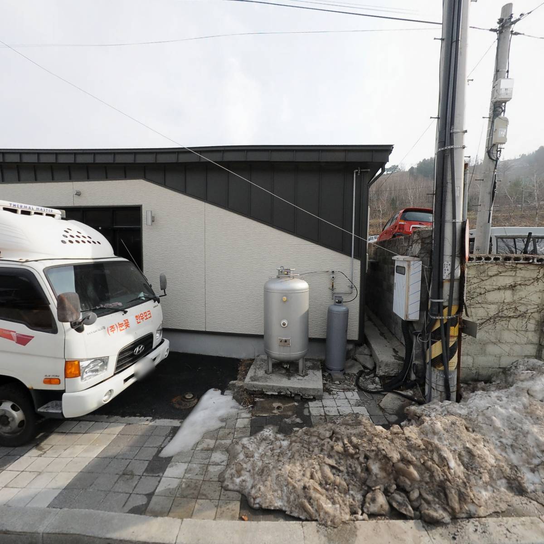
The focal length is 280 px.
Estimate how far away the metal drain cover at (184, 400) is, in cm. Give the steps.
Edge pixels: (172, 405), (197, 397)
Actual size ≈ 38.6 cm
Size in the image = √((197 - 172)² + (405 - 397)²) = 26 px
Depth = focal length × actual size / size in the image = 280 × 38.6 / 26 = 415.7 cm
